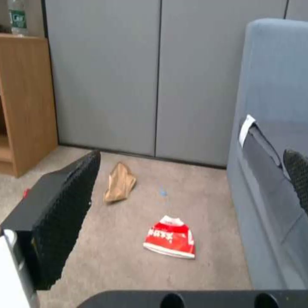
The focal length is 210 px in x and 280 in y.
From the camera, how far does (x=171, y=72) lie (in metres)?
1.087

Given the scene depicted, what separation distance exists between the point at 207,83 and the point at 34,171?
91.4 cm

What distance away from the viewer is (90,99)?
1.201 m

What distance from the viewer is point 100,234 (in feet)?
2.482

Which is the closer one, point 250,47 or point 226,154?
point 250,47

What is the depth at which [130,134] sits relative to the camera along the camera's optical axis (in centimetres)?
122.8

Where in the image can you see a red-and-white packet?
(170, 237)

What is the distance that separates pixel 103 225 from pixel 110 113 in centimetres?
55.8

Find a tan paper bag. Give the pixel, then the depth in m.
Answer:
(120, 182), 0.962 m

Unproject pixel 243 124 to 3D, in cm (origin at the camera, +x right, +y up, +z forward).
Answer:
(33.9, 8.6, 76.4)

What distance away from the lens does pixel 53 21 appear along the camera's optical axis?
110.8 cm

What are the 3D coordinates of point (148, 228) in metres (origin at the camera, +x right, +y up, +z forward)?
(-0.019, -0.204, 0.788)

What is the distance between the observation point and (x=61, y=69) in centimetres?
117.5

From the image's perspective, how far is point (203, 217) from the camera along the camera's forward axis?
849 mm

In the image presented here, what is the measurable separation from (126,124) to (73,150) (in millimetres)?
335

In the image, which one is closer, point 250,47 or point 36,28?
point 250,47

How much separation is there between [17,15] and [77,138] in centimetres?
51.5

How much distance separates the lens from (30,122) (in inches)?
41.72
